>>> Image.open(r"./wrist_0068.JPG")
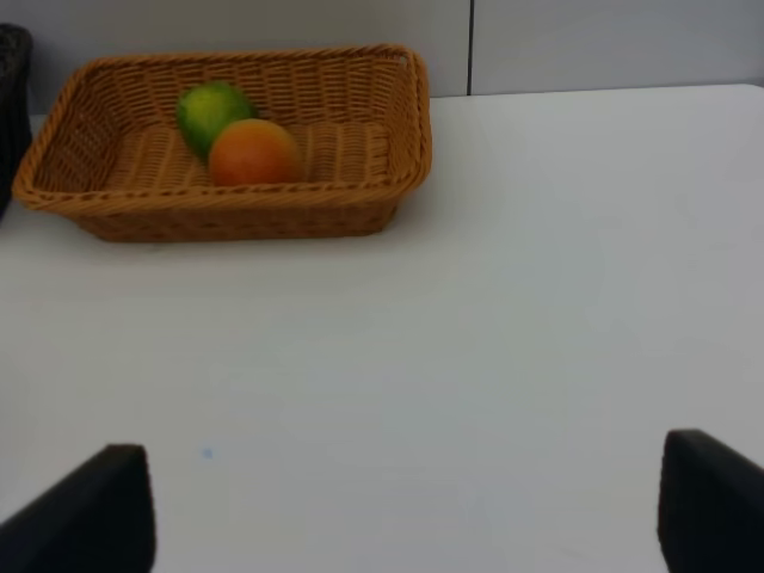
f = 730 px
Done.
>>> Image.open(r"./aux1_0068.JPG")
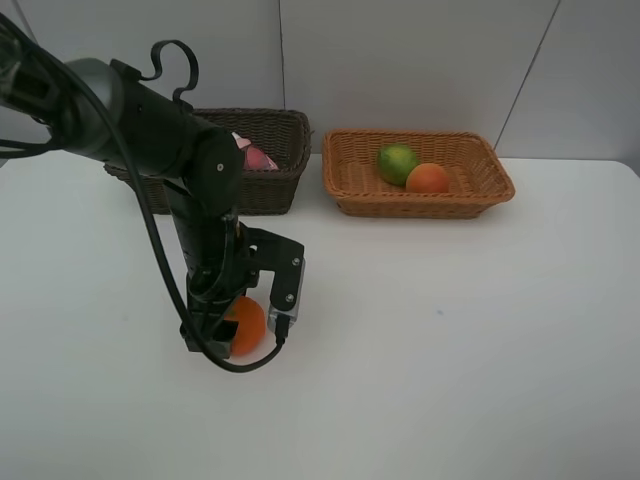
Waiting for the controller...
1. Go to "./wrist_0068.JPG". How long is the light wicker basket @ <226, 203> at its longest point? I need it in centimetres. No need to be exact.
I'd say 29 centimeters.
